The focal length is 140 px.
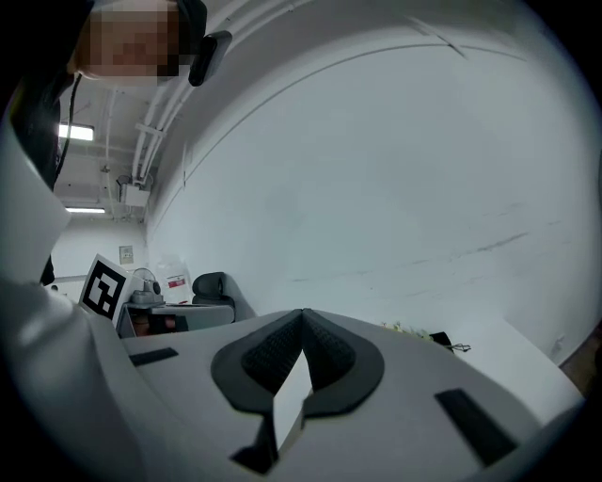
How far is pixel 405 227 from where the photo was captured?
0.423 meters

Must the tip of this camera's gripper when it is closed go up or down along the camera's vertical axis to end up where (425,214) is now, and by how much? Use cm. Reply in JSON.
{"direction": "up", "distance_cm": 13.6}

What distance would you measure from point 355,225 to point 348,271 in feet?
0.576

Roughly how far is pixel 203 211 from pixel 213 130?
2.660ft

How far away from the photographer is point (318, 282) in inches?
22.57

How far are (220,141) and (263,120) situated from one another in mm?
496

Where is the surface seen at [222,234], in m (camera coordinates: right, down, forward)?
(-0.537, -0.024, 0.888)

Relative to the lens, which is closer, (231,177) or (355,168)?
(355,168)

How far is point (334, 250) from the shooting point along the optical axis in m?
0.544

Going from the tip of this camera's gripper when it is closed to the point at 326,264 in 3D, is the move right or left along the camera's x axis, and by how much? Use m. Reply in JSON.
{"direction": "right", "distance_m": 0.107}

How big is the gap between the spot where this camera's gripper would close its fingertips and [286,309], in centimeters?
62.1

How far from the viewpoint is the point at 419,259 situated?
400 millimetres

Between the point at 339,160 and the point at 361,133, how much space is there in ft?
0.504

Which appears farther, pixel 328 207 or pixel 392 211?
pixel 328 207

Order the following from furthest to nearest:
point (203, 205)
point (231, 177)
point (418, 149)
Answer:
point (203, 205) → point (231, 177) → point (418, 149)

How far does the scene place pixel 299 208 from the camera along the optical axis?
24.15 inches

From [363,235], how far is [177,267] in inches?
65.76

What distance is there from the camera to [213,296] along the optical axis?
31.33 inches

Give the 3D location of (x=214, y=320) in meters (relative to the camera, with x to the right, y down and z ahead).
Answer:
(-0.109, 0.103, 0.148)

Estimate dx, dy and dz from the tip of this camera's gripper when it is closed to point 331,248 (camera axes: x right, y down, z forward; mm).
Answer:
(124, -15, 443)

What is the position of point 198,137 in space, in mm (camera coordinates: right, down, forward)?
(-1176, -1149, 1208)

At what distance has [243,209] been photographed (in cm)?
78.6

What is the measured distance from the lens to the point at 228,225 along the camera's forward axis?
85.4 cm

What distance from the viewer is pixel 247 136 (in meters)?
0.788

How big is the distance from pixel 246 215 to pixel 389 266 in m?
0.738

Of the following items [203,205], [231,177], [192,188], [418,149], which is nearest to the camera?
[418,149]
